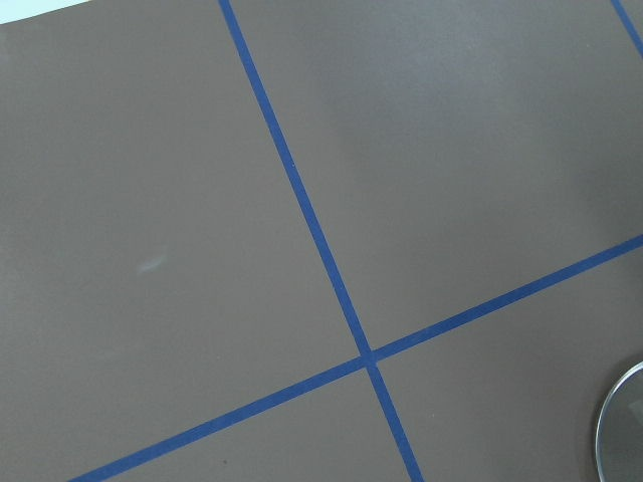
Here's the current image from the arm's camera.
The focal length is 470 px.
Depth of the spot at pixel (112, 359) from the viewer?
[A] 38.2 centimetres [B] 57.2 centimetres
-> A
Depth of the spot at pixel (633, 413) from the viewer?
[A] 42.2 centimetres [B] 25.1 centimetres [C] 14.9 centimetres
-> A
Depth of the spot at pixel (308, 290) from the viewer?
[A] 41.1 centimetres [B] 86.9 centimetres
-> A
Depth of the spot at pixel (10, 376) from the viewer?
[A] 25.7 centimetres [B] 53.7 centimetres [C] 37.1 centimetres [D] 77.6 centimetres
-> C
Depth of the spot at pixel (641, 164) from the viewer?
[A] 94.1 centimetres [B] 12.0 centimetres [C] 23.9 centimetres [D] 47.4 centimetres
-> D
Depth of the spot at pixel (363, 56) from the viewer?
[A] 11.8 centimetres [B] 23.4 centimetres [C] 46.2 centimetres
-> C
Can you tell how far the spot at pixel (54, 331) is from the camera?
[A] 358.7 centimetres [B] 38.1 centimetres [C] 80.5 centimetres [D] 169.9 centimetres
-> B
